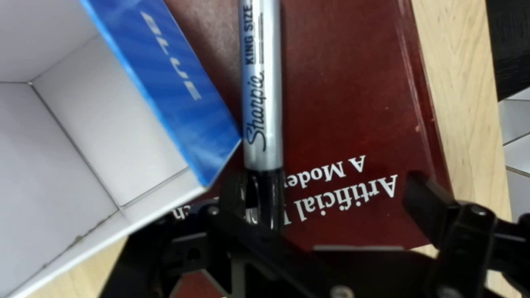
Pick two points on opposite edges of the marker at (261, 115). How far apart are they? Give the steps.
Actual size ≈ 2.1 cm
Opposite edges: (242, 116), (282, 115)
Size in pixels = sqrt((282 - 242)^2 + (116 - 115)^2) = 40 px
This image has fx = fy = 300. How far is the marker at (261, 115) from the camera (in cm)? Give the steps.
Depth = focal length * actual size / size in pixels = 300 * 2.1 / 40 = 15.8 cm
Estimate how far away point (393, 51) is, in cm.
16.0
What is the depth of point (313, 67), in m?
0.165
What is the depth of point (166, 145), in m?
0.182
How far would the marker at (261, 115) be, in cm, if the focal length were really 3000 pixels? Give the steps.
Depth = focal length * actual size / size in pixels = 3000 * 2.1 / 40 = 157.5 cm
